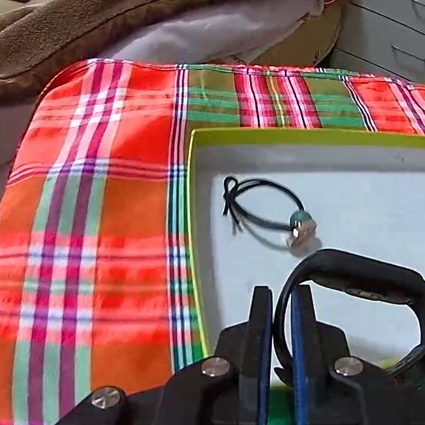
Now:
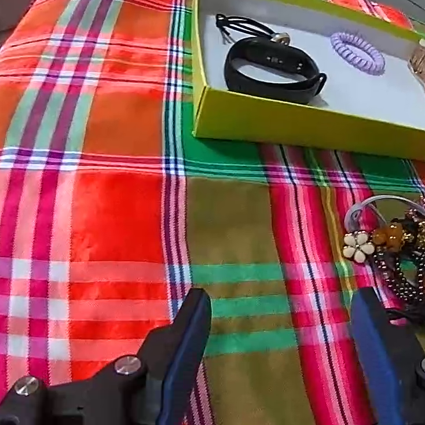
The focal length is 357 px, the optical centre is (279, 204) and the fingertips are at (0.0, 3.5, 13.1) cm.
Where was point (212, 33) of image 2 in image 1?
[220, 220]
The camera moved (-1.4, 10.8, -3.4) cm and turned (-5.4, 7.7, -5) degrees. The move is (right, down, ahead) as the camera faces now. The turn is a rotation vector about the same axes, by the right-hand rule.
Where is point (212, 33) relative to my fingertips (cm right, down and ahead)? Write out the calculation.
Same point in image 1: (220, 220)
Lens distortion: too large to triangulate
Depth ~ 23.9 cm
Right of the camera ~ -5.0 cm
Down from the camera ~ -12.6 cm
From the fingertips = (right, down, depth) - fingertips = (-5.0, -12.6, 23.9) - (0.0, 3.5, 13.1) = (-5.0, -16.1, 10.8) cm
Would the fingertips close on that exact spot? no
